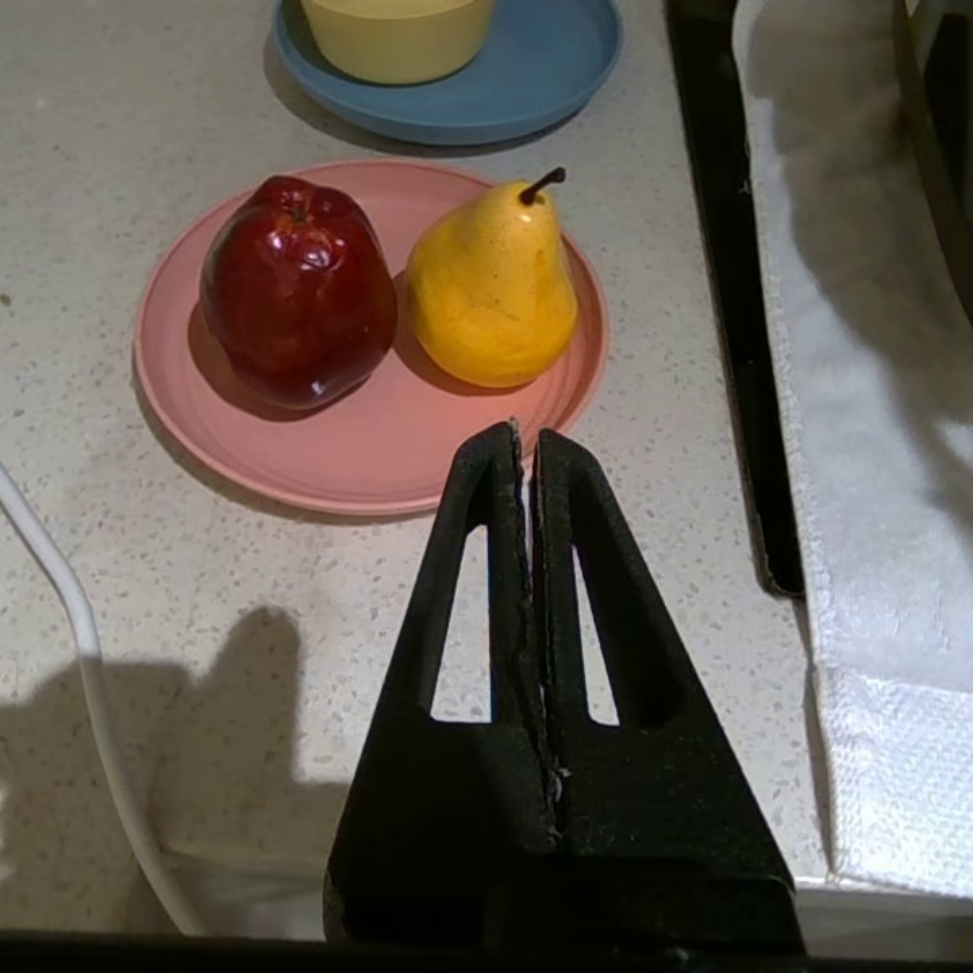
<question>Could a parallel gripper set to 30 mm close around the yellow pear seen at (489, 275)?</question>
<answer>no</answer>
